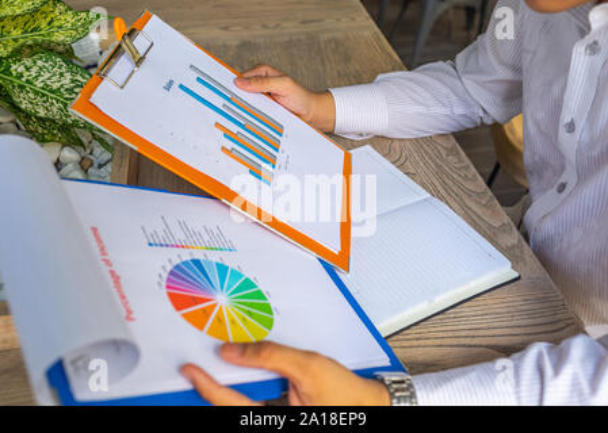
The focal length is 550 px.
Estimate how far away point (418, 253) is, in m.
0.720
